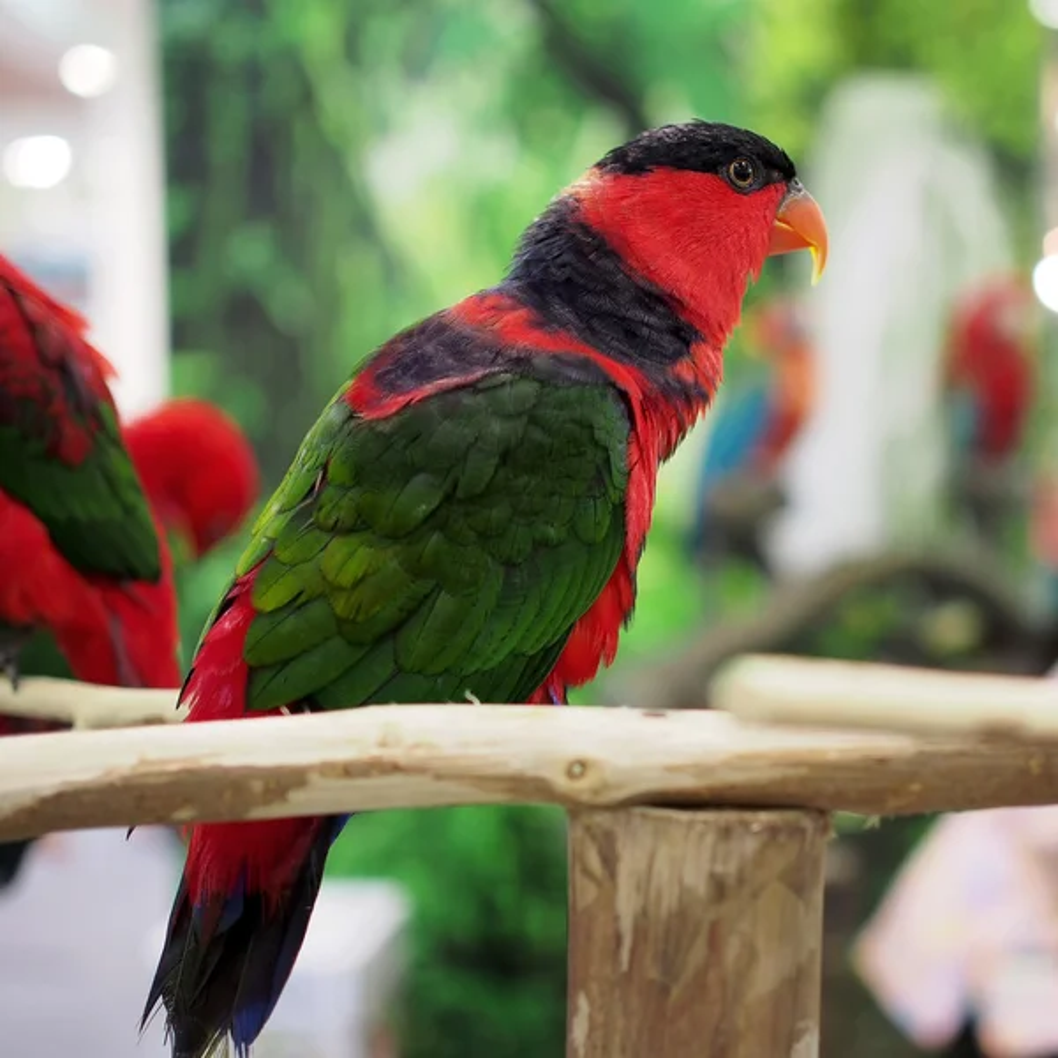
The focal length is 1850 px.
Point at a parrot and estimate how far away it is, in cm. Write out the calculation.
Location: (468, 515)
Edges: (143, 1023), (736, 127)
Apparent size = √((736 - 143)² + (1023 - 127)²) = 1074 px
True size ≈ 27.2 cm
Distance from the camera = focal length × true size / apparent size = 1850 × 27.2 / 1074 = 46.9 cm
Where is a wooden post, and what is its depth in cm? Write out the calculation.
Location: (695, 933)
Edges: (570, 990), (822, 875)
Apparent size = √((822 - 570)² + (990 - 875)²) = 277 px
True size ≈ 6.3 cm
Distance from the camera = focal length × true size / apparent size = 1850 × 6.3 / 277 = 42.1 cm
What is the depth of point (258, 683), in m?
0.45
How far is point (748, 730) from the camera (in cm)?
41.7
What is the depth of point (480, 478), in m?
0.46
